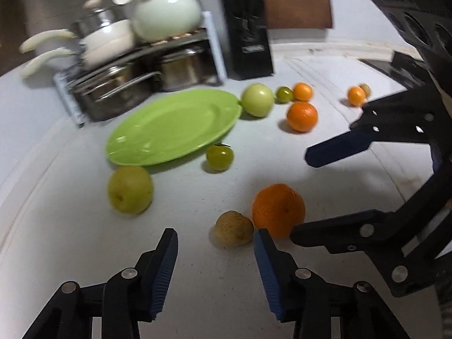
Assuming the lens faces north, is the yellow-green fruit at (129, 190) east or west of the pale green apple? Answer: west
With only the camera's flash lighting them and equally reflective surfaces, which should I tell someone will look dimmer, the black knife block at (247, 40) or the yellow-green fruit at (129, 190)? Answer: the black knife block
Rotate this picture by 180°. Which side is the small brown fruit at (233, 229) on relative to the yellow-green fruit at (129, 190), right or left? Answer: left
